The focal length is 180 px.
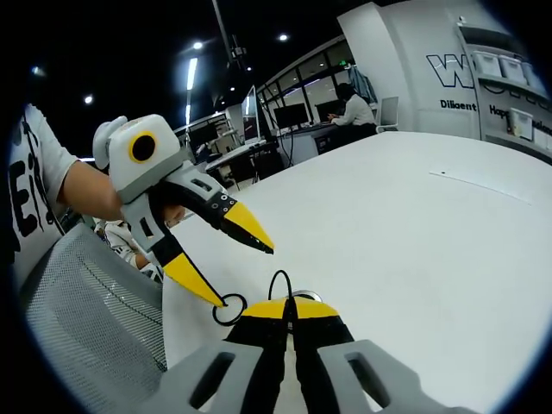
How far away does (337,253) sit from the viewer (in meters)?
0.218

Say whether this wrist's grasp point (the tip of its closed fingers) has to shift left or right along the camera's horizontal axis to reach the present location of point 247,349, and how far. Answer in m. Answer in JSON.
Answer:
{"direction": "left", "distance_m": 0.017}

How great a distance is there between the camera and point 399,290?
0.139 metres

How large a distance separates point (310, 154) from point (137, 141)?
2171 millimetres

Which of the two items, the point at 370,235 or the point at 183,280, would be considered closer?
the point at 183,280

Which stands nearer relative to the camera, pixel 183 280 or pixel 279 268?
pixel 183 280

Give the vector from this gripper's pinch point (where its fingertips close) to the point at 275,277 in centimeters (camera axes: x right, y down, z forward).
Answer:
(-1.4, 1.7, 8.5)

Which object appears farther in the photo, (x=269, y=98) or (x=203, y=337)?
(x=269, y=98)

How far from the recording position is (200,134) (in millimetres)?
3043

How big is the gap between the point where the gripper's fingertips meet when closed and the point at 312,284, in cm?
7.0

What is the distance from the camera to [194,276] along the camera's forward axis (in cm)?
11.0

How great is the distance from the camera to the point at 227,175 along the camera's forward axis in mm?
3752

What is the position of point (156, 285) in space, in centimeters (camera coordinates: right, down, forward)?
(-22.8, 13.3, 25.0)

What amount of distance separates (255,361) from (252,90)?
2.648 feet

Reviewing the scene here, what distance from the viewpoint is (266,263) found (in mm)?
241

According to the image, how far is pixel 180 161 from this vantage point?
16.0 cm

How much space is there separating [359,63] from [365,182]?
7.852 ft

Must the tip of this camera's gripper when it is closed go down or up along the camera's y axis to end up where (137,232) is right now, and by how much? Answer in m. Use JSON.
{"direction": "up", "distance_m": 0.045}

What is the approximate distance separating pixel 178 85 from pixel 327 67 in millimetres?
3079

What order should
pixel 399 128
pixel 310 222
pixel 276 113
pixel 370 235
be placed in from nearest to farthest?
pixel 370 235 → pixel 310 222 → pixel 399 128 → pixel 276 113

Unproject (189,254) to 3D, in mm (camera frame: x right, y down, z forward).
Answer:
(-187, 84, 321)

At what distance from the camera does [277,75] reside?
368.3cm

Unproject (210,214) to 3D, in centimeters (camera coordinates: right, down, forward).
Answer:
(-6.3, 0.2, 14.8)

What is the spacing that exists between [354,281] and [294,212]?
0.198 metres

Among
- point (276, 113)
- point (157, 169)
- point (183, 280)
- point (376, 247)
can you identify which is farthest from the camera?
point (276, 113)

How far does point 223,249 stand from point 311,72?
4252 mm

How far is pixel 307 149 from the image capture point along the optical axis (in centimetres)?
213.2
